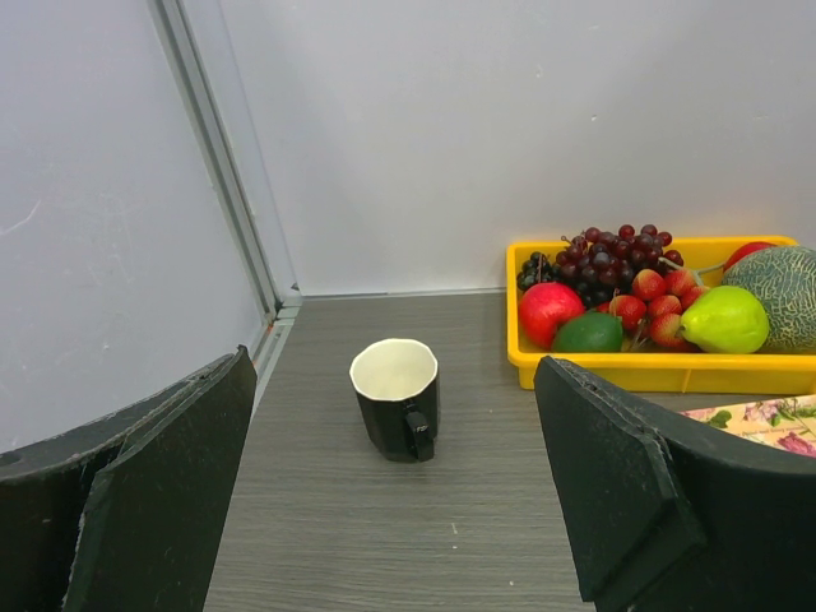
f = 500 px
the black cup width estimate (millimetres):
73
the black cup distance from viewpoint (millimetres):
513
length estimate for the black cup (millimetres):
122
